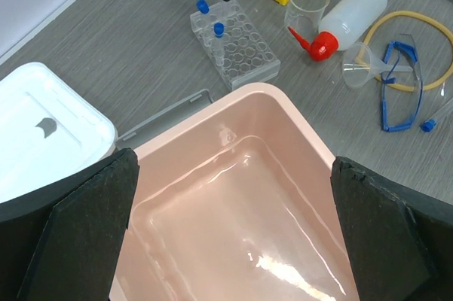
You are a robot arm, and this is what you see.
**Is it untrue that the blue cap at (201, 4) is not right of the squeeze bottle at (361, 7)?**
no

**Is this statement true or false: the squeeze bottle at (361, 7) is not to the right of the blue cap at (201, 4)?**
false

